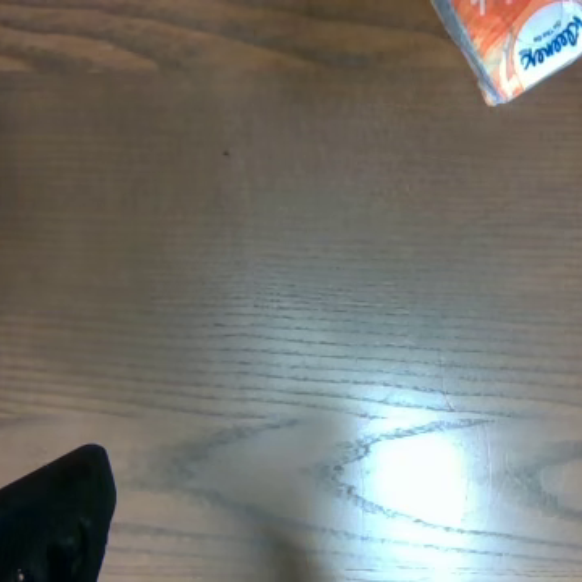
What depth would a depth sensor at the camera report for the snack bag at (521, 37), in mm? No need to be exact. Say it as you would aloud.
Two hundred twelve millimetres
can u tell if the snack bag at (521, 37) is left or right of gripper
Right
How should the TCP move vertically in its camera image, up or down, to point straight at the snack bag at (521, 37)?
Up
